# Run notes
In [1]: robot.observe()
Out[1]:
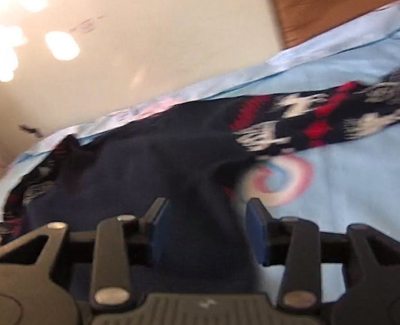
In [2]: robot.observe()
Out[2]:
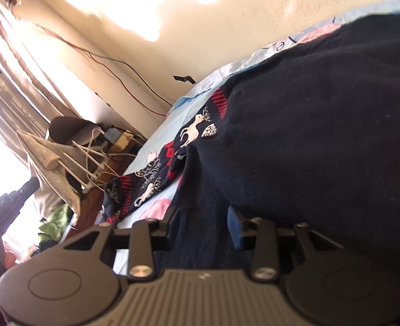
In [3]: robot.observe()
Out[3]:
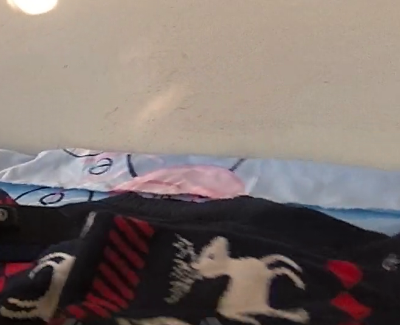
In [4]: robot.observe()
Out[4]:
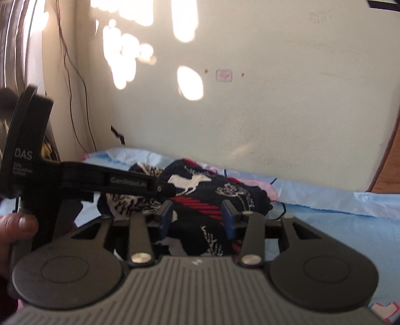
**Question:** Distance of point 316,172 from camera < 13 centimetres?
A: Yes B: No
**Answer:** B

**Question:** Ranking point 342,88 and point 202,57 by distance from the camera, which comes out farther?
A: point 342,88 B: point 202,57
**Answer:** B

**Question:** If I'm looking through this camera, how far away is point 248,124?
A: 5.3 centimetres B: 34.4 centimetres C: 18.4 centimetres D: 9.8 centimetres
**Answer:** B

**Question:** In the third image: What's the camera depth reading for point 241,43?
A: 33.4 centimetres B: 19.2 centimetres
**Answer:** A

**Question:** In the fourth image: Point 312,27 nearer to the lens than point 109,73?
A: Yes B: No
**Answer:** A

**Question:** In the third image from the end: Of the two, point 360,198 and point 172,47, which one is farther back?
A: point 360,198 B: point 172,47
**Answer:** B

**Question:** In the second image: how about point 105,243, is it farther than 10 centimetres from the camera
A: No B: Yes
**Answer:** A

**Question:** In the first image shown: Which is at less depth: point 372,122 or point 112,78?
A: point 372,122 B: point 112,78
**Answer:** A

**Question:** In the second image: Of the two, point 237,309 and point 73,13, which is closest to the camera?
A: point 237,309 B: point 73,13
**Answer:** A

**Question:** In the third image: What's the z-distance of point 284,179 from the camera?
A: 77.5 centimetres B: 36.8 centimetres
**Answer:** B

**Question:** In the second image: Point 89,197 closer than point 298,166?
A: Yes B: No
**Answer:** B

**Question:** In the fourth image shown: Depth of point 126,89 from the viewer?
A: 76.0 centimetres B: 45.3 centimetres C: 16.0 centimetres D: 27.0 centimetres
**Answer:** B

